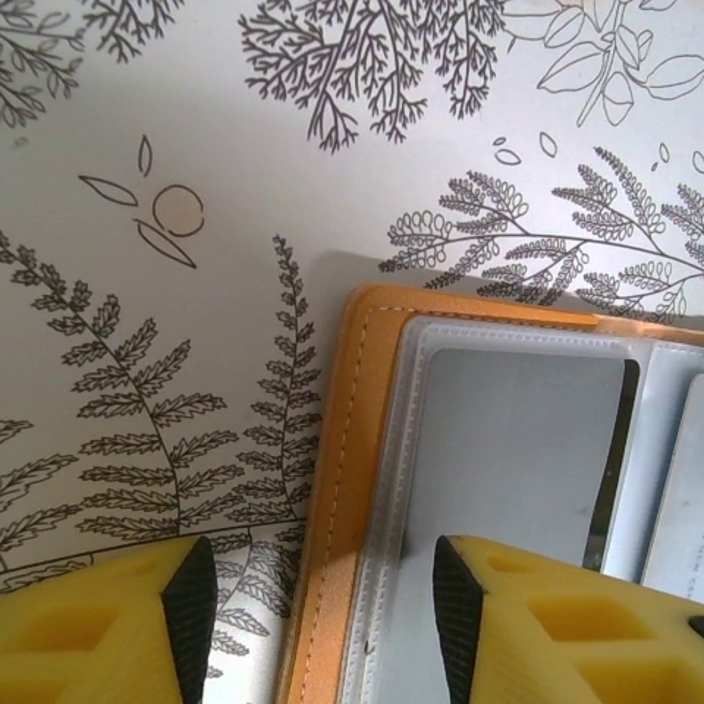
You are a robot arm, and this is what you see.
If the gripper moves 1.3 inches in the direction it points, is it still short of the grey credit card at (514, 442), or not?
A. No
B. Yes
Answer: A.
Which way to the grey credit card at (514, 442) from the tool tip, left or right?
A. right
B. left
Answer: A.
